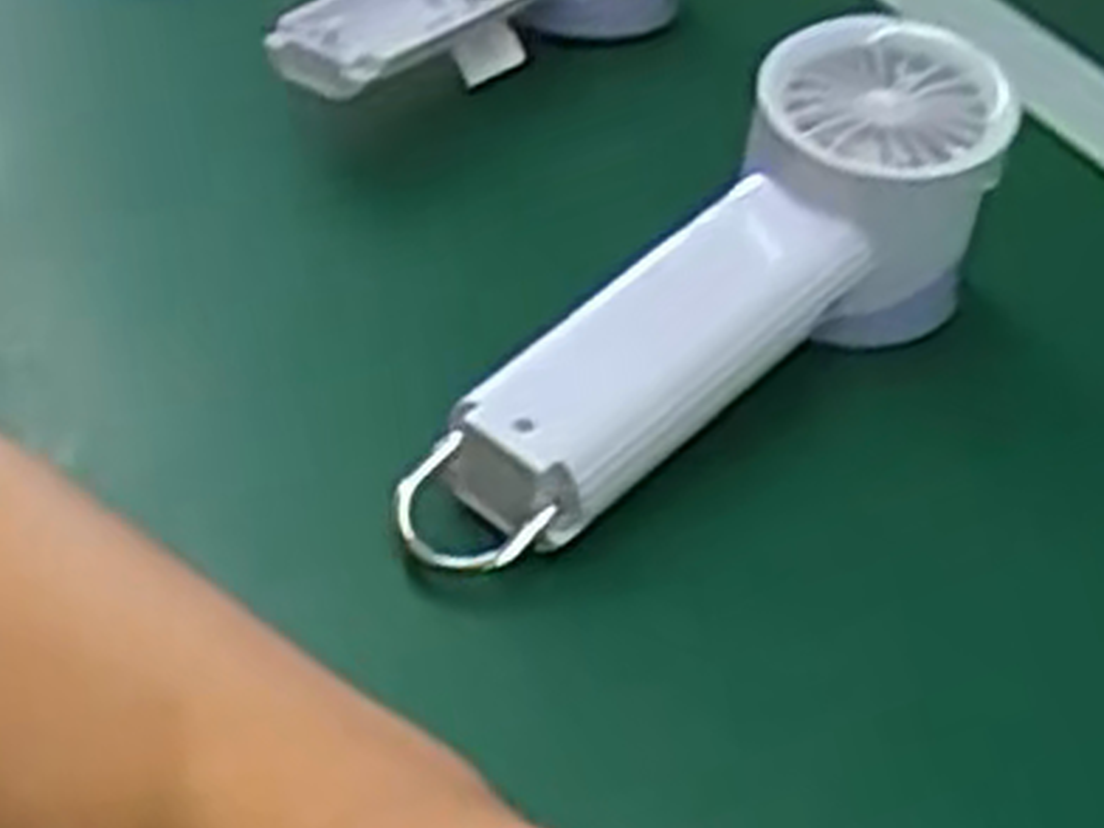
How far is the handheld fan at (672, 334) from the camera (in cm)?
42.1
